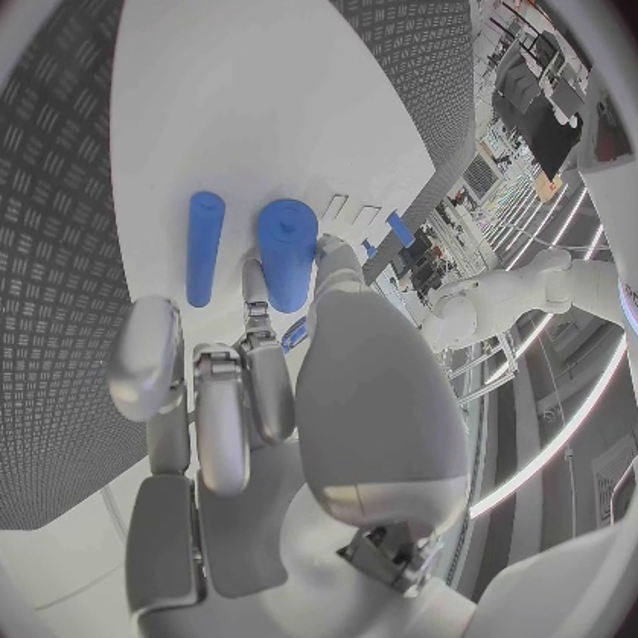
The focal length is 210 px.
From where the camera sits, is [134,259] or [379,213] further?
[379,213]

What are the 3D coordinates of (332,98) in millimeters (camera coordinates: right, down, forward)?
(9, -86, 78)

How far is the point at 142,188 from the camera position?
0.161ft

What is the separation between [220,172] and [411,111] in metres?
0.158

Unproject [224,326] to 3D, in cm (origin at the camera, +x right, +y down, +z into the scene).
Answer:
(-7.7, 0.5, 15.7)

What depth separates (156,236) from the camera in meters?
0.066

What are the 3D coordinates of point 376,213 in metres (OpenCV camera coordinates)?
(0.068, -0.097, 0.222)

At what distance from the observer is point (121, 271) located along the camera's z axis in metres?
0.066

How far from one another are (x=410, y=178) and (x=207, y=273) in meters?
0.250

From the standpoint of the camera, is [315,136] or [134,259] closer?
[134,259]

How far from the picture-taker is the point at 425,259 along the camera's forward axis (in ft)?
5.286

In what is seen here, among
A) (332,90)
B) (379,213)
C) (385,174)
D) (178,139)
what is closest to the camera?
(178,139)

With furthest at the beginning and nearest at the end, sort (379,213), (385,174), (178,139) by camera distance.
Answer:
(379,213) → (385,174) → (178,139)

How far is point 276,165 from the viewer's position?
8.8cm

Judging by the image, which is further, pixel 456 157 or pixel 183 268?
pixel 456 157

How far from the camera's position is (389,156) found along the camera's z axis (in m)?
0.152

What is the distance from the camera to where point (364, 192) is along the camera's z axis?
0.168 metres

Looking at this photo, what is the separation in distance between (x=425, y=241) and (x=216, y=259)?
180.5 centimetres

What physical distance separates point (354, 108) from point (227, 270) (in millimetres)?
106

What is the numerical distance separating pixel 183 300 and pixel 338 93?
12.3 centimetres

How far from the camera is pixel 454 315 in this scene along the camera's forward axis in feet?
1.189

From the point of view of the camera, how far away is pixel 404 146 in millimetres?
158

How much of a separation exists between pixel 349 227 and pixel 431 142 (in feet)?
0.482
